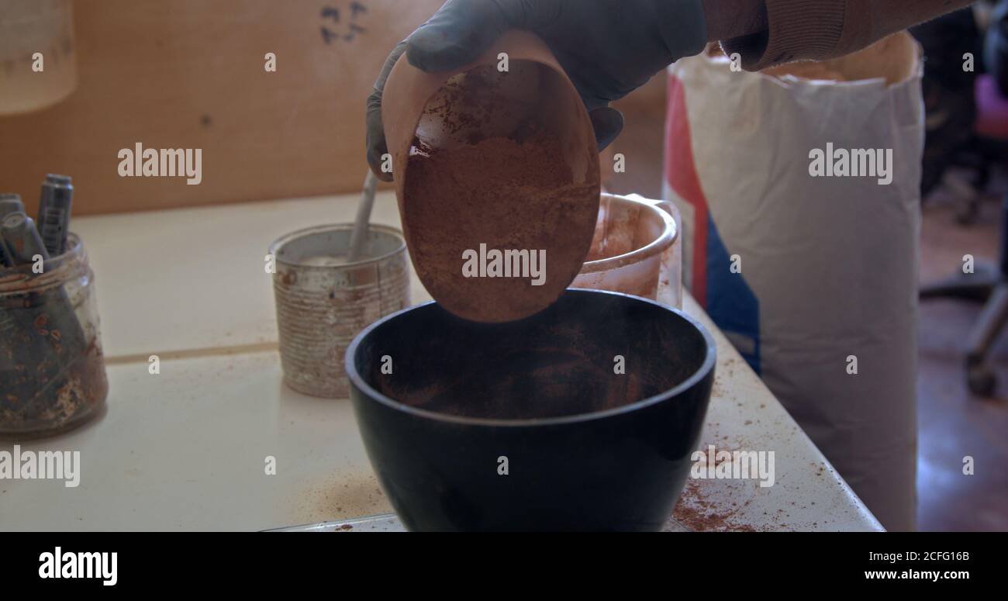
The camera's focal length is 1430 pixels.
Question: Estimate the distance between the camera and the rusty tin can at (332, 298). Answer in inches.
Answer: 34 in

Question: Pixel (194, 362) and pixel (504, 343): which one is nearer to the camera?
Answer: Pixel (504, 343)

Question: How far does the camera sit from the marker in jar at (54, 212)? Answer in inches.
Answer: 33 in

